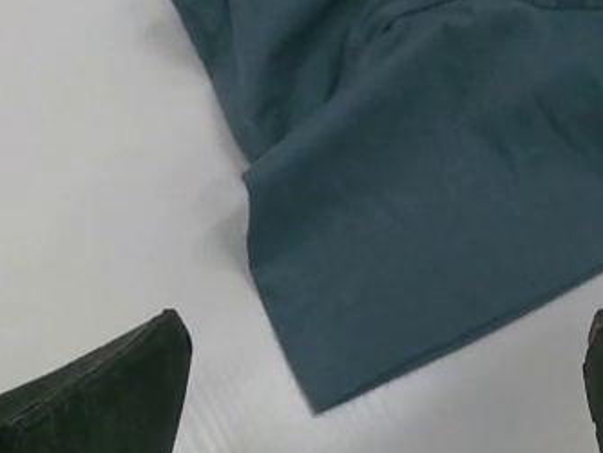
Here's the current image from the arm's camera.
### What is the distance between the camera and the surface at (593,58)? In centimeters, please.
Close to 30.5 cm.

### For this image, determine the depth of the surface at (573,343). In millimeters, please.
About 293 mm from the camera.

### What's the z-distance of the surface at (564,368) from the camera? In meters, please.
Estimated at 0.288 m.

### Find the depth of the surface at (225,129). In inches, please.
The camera is 12.4 in from the surface at (225,129).

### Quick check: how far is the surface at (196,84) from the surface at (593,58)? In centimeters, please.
About 17.7 cm apart.

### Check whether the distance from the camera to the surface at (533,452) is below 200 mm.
No

